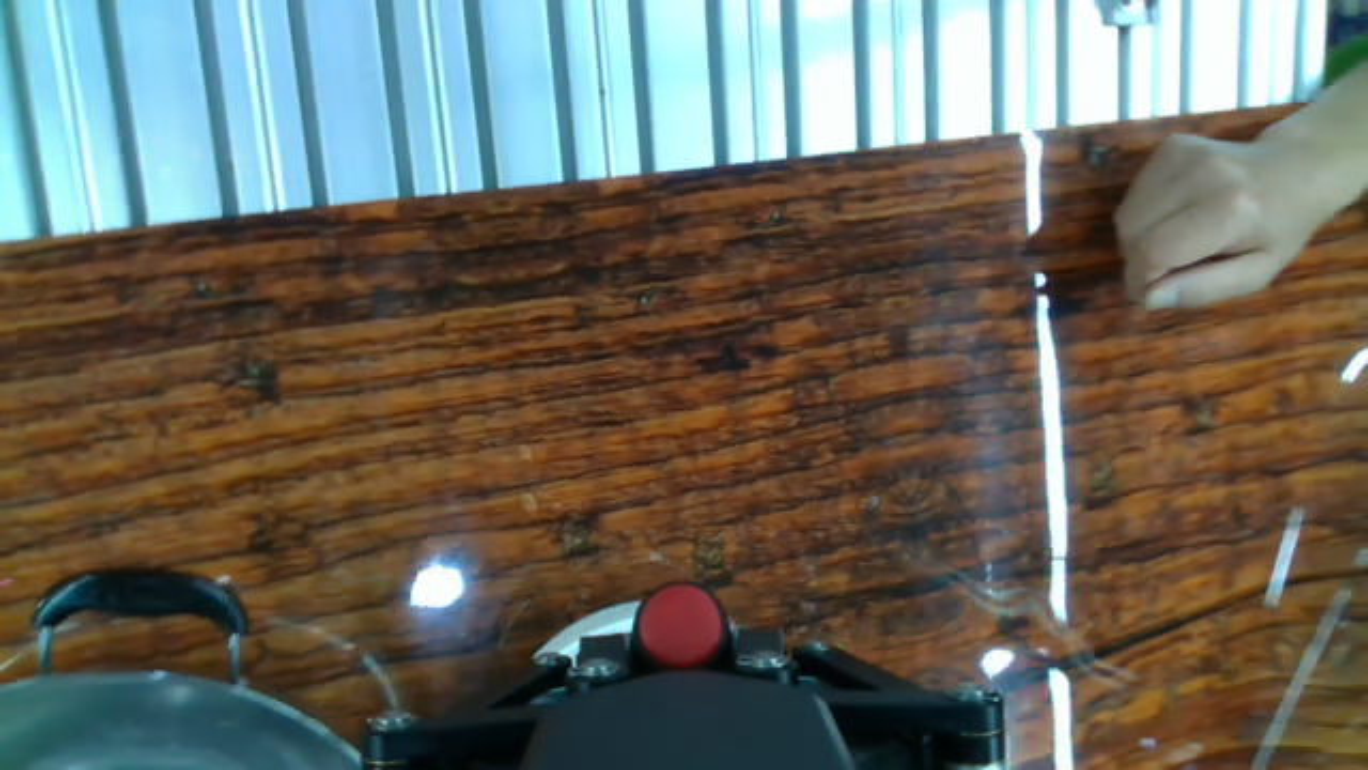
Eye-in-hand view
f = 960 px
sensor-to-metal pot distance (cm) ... 44
